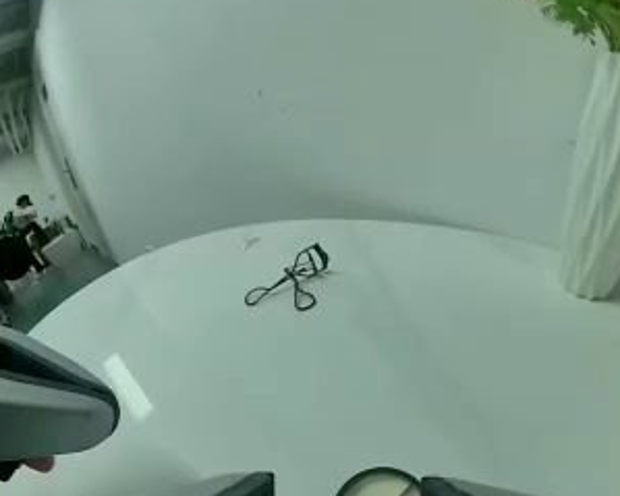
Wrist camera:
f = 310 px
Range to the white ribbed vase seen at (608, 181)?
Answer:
It's roughly 18.4 cm from the lens.
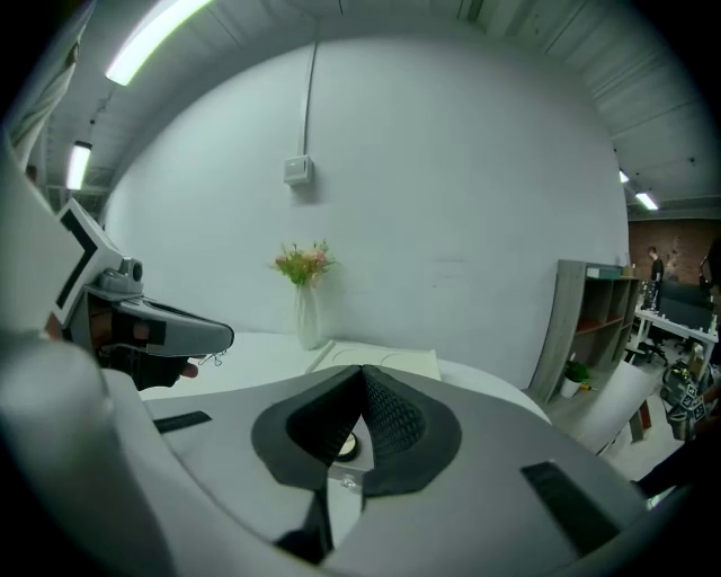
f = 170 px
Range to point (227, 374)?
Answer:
It's roughly 35.2 cm from the lens.
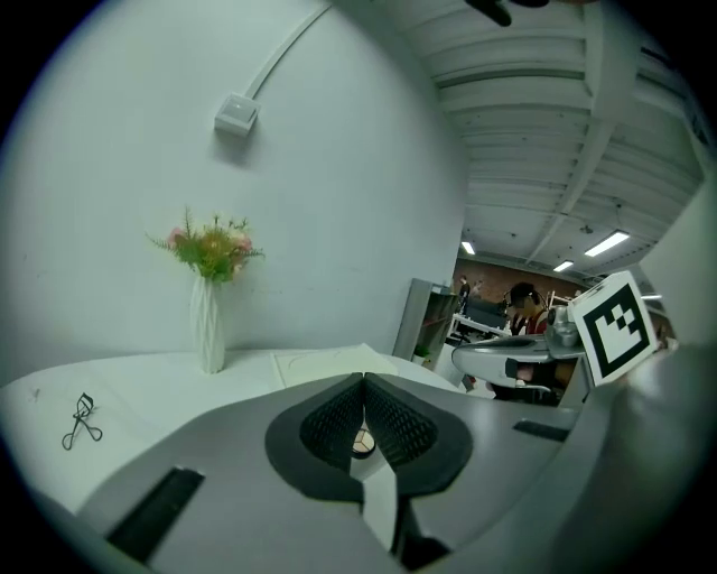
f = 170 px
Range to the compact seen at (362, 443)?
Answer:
It's roughly 21.3 cm from the lens.
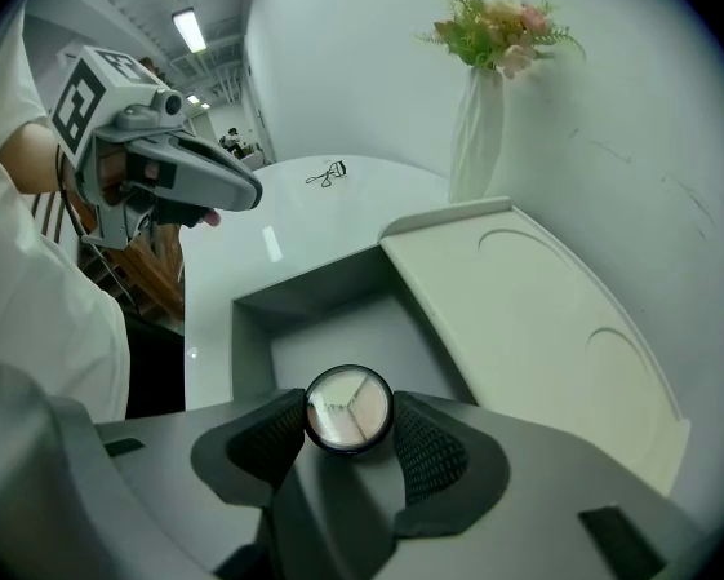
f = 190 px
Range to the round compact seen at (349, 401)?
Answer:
It's roughly 10.4 cm from the lens.
